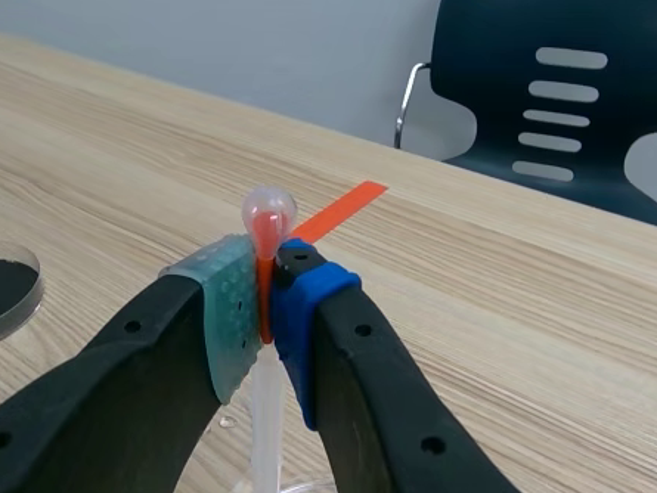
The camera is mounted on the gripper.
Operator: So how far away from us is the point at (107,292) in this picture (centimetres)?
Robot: 32.2 cm
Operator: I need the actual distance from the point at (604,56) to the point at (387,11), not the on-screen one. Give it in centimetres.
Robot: 37.4 cm
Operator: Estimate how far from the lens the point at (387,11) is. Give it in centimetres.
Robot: 103.7 cm
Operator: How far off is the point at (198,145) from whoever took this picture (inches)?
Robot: 19.2 in
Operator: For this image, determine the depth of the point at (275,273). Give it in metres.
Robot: 0.117 m
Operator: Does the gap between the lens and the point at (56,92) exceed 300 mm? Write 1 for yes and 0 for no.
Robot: 1
